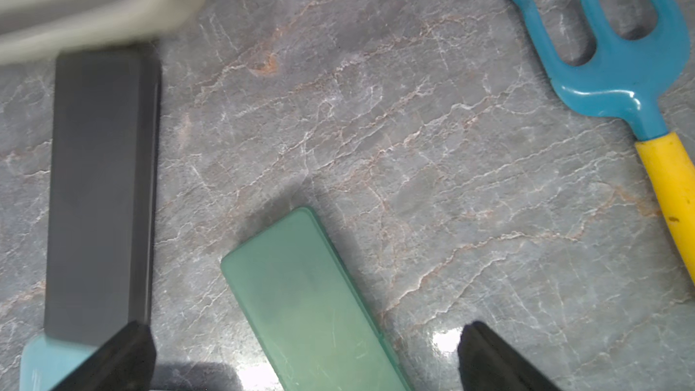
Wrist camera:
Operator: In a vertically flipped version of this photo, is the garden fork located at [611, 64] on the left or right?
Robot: right
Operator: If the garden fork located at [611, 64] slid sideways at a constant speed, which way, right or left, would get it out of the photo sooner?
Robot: right
